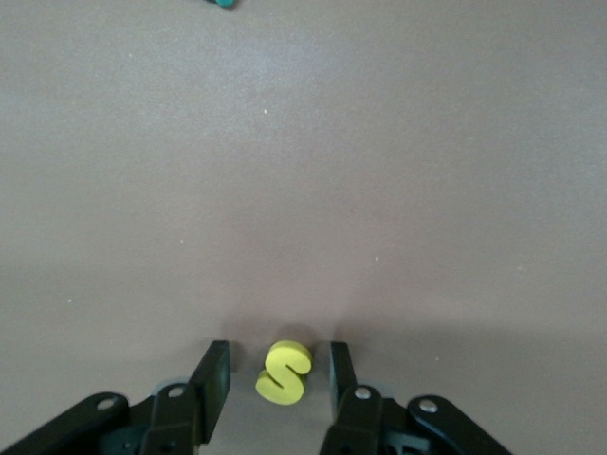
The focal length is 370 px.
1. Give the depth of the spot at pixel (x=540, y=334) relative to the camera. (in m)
0.154
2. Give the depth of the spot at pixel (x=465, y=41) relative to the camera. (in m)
0.151
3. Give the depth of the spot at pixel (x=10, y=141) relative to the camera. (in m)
0.164
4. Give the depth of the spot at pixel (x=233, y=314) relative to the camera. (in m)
0.161
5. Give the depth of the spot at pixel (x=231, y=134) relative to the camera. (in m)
0.158
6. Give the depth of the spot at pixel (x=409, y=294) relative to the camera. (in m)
0.156
